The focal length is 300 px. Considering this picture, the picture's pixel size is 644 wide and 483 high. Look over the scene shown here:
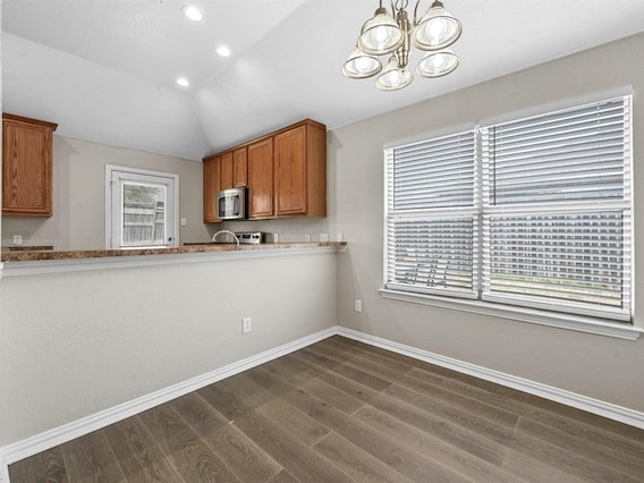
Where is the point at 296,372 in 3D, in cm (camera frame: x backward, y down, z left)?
(-249, 108, 20)

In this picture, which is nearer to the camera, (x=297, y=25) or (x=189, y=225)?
(x=297, y=25)

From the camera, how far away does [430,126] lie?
106 inches

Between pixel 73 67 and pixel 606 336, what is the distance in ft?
17.2

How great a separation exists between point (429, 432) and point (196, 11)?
3514 millimetres

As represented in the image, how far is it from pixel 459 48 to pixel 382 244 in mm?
1739

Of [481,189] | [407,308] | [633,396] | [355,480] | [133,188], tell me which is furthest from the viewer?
[133,188]

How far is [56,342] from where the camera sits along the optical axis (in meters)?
1.72

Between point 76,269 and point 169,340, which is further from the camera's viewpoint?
point 169,340

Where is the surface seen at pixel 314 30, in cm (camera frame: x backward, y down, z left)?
(-254, -178, 6)

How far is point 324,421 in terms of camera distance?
6.05 feet

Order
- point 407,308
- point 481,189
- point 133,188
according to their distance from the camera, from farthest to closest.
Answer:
1. point 133,188
2. point 407,308
3. point 481,189

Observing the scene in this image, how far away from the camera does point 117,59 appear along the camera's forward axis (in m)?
3.23

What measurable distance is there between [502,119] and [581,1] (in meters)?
0.73

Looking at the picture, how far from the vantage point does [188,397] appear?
7.07ft

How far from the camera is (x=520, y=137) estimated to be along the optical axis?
7.21 feet

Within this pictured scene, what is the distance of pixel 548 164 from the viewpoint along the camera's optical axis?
207 centimetres

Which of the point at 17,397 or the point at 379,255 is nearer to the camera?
the point at 17,397

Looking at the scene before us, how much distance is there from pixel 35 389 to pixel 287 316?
67.9 inches

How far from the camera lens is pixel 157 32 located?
2805mm

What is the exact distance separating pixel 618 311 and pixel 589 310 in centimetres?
14

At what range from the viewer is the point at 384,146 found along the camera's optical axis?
2.99m

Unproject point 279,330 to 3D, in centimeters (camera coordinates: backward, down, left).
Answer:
(-284, 83, 39)
